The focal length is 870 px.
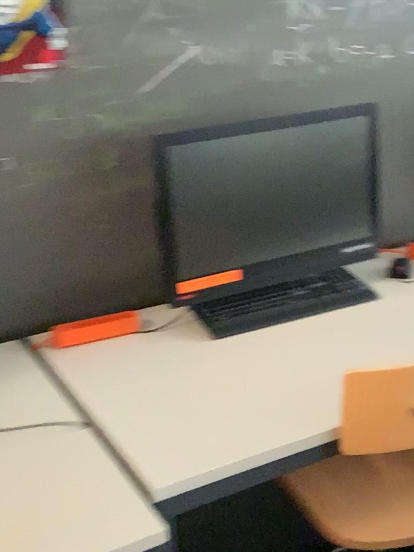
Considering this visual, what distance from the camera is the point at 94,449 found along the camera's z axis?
1.55 metres

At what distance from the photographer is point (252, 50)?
82.0 inches

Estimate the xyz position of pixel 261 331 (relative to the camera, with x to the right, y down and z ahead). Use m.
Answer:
(0.12, 0.13, 1.96)

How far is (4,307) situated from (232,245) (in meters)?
0.54

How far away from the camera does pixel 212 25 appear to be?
201 cm

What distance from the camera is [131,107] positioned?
78.0 inches

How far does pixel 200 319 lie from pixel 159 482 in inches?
24.5

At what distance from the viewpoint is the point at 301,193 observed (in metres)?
2.02

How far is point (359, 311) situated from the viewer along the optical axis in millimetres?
2041

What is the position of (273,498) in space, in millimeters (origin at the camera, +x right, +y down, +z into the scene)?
(194, 645, 2538)

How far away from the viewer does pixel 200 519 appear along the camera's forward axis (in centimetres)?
249

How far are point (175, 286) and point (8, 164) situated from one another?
1.51ft

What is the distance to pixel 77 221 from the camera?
201 cm

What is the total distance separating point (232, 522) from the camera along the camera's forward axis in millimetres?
2471

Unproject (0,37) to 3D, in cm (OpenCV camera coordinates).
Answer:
(-43, -50, 180)
